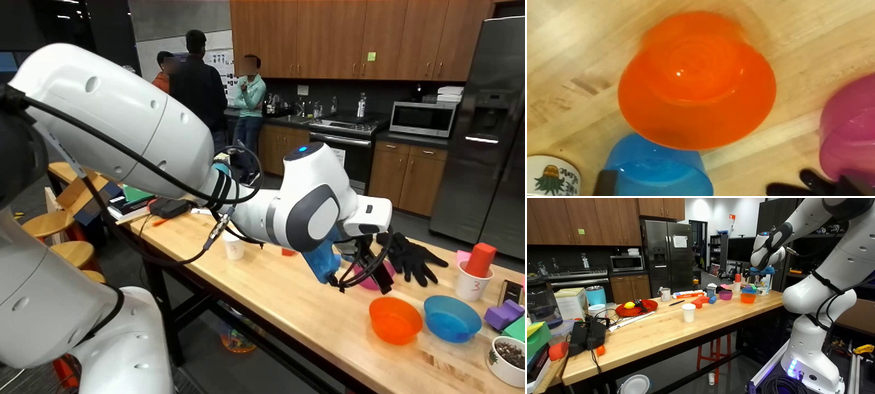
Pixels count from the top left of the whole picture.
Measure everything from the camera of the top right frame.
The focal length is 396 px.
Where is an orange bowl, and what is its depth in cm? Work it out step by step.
Location: (697, 83)
Edges: (649, 29), (736, 141)
Span in pixels = √((736 − 649)² + (141 − 29)²) = 142 px
Real span ≈ 11.6 cm
Distance = focal length × real span / span in pixels = 396 × 11.6 / 142 = 32.3 cm
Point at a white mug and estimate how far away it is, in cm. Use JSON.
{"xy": [543, 189], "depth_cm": 40.5}
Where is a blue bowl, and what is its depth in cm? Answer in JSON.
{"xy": [660, 181], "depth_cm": 46.2}
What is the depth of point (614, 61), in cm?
33.4
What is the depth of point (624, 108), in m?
0.311
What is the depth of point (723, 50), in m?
0.320
